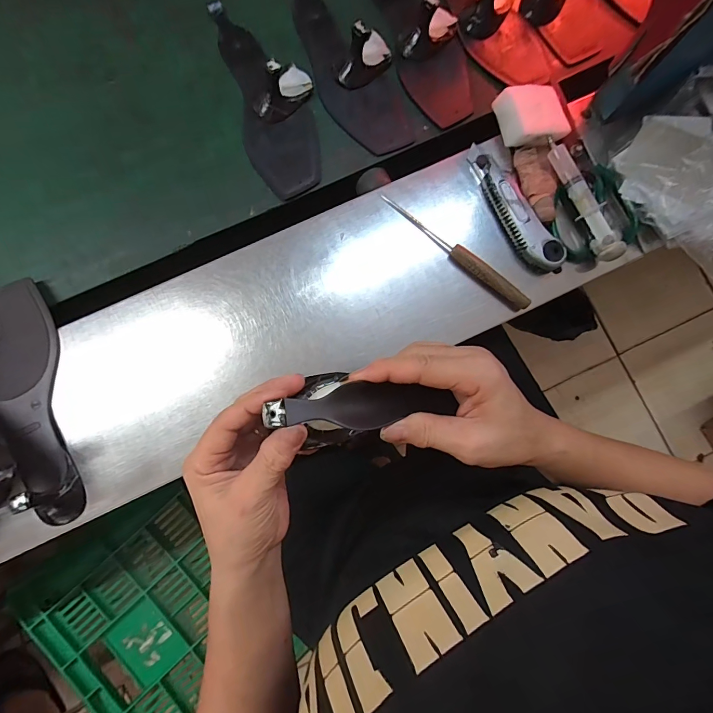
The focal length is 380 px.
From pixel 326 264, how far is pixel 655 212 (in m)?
0.36

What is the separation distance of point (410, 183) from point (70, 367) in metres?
0.42

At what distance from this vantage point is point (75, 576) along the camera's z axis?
1.918 feet

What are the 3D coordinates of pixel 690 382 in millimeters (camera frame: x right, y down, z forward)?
(1115, 86, 1268)

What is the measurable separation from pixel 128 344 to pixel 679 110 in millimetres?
666

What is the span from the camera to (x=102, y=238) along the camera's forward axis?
0.43 m

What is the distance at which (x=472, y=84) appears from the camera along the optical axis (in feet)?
1.53

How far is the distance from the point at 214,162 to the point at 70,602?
2.221 ft

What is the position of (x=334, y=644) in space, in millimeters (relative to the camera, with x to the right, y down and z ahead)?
(-13, 169, 223)

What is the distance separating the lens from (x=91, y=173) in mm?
439

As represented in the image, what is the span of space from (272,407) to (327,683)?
0.15m

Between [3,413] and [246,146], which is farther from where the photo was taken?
[246,146]

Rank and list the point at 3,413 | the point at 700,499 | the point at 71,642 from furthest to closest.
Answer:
1. the point at 71,642
2. the point at 3,413
3. the point at 700,499

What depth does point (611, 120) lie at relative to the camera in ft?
1.46

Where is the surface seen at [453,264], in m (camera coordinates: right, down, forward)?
(0.108, -0.102, 0.423)

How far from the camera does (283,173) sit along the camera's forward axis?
447 millimetres

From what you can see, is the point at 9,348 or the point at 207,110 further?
the point at 207,110

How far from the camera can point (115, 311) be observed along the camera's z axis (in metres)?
0.41

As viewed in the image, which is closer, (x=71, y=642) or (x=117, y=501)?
(x=117, y=501)

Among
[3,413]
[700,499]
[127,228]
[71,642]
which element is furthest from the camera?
[71,642]

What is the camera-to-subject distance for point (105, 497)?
38.9 cm

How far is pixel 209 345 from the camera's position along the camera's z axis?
40.3 centimetres

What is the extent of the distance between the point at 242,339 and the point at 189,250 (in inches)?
4.97
